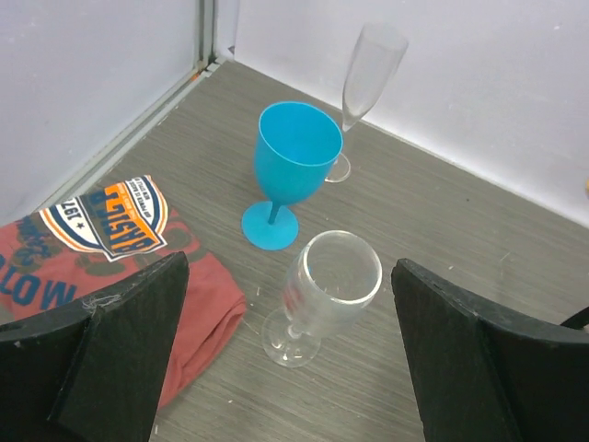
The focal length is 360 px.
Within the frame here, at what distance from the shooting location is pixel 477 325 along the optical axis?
82 millimetres

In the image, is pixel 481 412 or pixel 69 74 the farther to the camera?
pixel 69 74

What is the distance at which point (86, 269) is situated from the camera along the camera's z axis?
0.341 meters

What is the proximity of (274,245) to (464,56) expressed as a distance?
38.6 centimetres

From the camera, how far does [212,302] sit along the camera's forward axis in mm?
347

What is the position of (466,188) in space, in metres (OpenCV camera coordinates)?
(0.285, -0.057, 0.595)

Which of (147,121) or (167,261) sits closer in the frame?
(167,261)

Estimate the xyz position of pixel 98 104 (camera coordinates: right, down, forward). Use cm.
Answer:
(-26.7, -16.1, 48.4)

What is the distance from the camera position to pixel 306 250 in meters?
0.252

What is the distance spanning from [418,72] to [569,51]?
0.190 meters

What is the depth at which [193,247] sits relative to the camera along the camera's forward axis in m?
0.393

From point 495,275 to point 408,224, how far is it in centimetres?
14.2

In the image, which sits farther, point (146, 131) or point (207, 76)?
point (207, 76)

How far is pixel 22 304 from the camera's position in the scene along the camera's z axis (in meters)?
0.318

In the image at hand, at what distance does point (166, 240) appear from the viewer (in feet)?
1.296

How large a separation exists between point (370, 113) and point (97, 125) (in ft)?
1.443

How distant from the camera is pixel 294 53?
60.9 cm

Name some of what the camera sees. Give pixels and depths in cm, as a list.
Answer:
- table (442, 230): 53.2 cm
